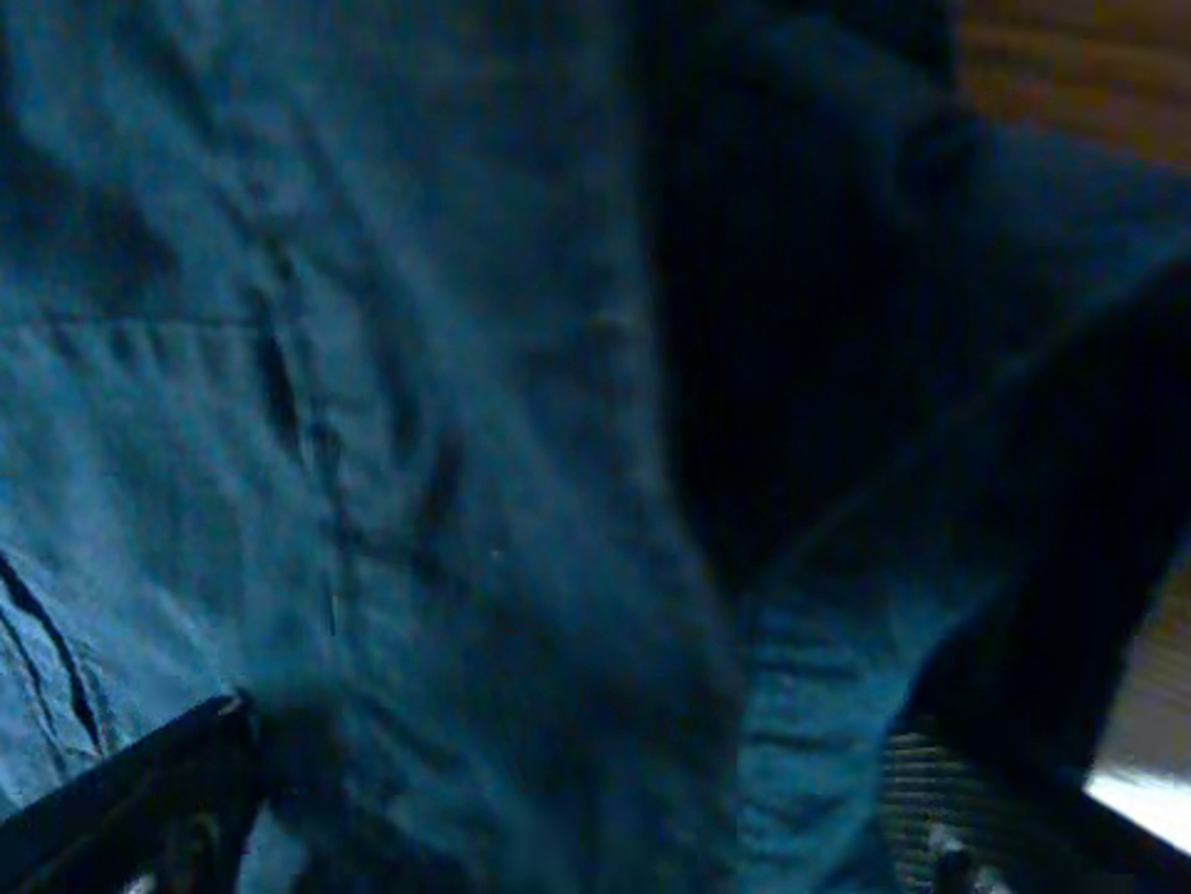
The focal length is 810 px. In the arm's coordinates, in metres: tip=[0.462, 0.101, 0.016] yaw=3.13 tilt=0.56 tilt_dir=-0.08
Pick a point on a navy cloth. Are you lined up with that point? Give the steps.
Navy cloth: pixel (487, 373)
Spot straight below the gripper: (600, 704)
Gap right in the image ≈ -0.018 m
Gap up in the image ≈ 0.039 m
Image right, in the arm's axes = (cos(yaw), sin(yaw)) = (cos(3.13), sin(3.13)) = (-1.000, 0.012)
Image up, in the arm's axes = (-sin(yaw), cos(yaw)) = (-0.012, -1.000)
Move = gap right * image right + gap up * image up = -0.018 * (-1.000, 0.012) + 0.039 * (-0.012, -1.000) = (0.018, -0.039) m
Target = tip + move = (0.462, 0.101) + (0.018, -0.039) = (0.480, 0.062) m
Distance to move = sqrt(0.018^2 + (-0.039)^2) = 0.043 m
Lined up (within 0.02 m)? 0.043 >= 0.02, so no
